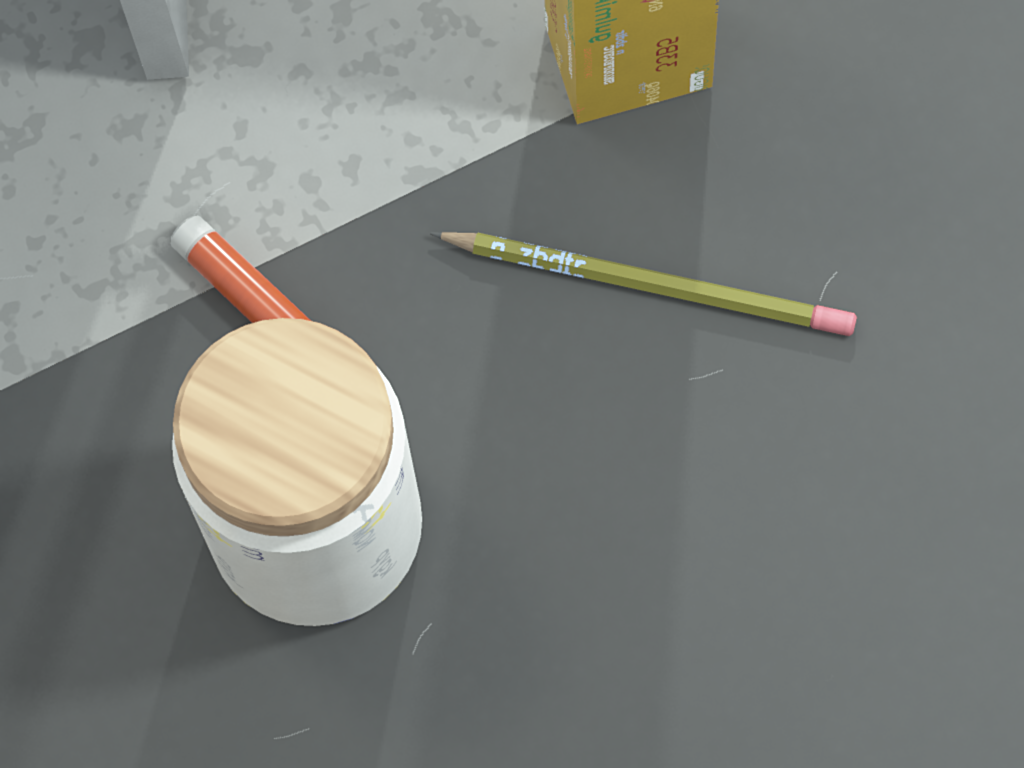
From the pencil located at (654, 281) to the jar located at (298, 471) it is 0.173 metres.
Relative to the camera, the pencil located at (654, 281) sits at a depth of 0.973 metres.
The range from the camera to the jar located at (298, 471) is 0.849 metres.
